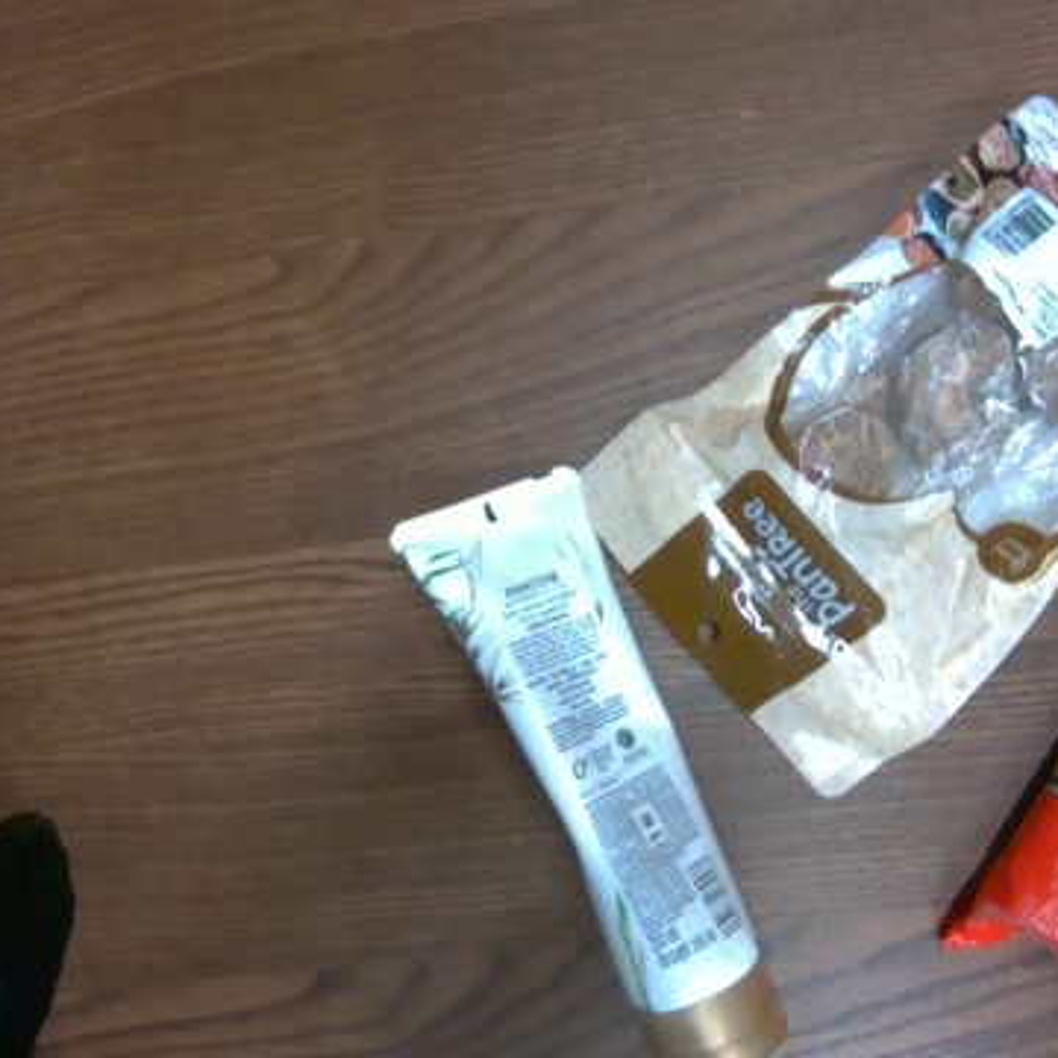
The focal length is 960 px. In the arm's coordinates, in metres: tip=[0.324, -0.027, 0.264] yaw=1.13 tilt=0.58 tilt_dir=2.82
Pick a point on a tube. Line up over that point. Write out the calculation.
Tube: at (504, 556)
Where the gripper would land: (604, 714)
Gap right in the picture ≈ -0.037 m
Gap up in the picture ≈ 0.055 m
Picture right, in the arm's axes = (cos(yaw), sin(yaw)) = (cos(1.13), sin(1.13)) = (0.427, 0.904)
Picture up, in the arm's axes = (-sin(yaw), cos(yaw)) = (-0.904, 0.427)
Move = gap right × picture right + gap up × picture up = -0.037 × (0.427, 0.904) + 0.055 × (-0.904, 0.427) = (-0.066, -0.010) m
Goal = tip + move = (0.324, -0.027) + (-0.066, -0.010) = (0.258, -0.037) m
Distance to move = √((-0.066)² + (-0.010)²) = 0.067 m
Already lined up (within 0.02 m)? 0.067 ≥ 0.02, so no
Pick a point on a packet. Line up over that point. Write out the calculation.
Packet: at (850, 509)
Where the gripper would land: (604, 714)
Gap right in the picture ≈ 0.085 m
Gap up in the picture ≈ 0.072 m
Picture right, in the arm's axes = (cos(yaw), sin(yaw)) = (cos(1.13), sin(1.13)) = (0.427, 0.904)
Picture up, in the arm's axes = (-sin(yaw), cos(yaw)) = (-0.904, 0.427)
Move = gap right × picture right + gap up × picture up = 0.085 × (0.427, 0.904) + 0.072 × (-0.904, 0.427) = (-0.029, 0.108) m
Goal = tip + move = (0.324, -0.027) + (-0.029, 0.108) = (0.295, 0.081) m
Distance to move = √((-0.029)² + 0.108²) = 0.112 m
Already lined up (within 0.02 m)? 0.112 ≥ 0.02, so no
